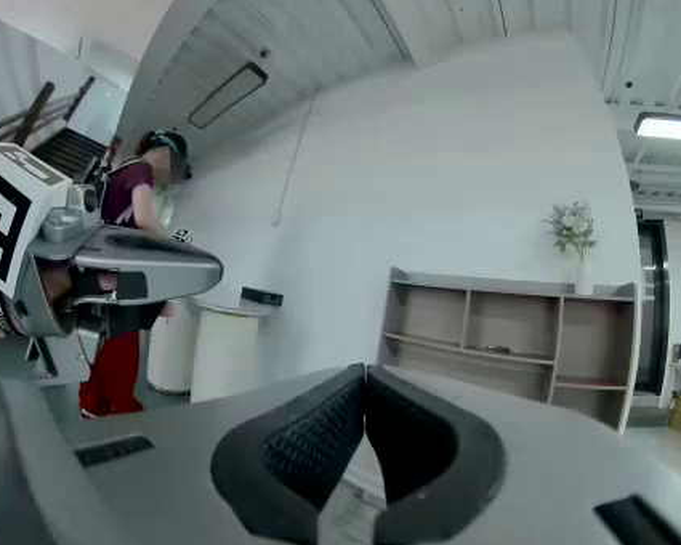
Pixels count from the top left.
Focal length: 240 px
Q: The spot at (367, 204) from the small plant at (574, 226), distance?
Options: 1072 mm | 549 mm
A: 1072 mm
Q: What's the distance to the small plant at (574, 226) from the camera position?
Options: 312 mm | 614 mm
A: 614 mm
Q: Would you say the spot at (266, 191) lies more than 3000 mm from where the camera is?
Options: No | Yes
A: No
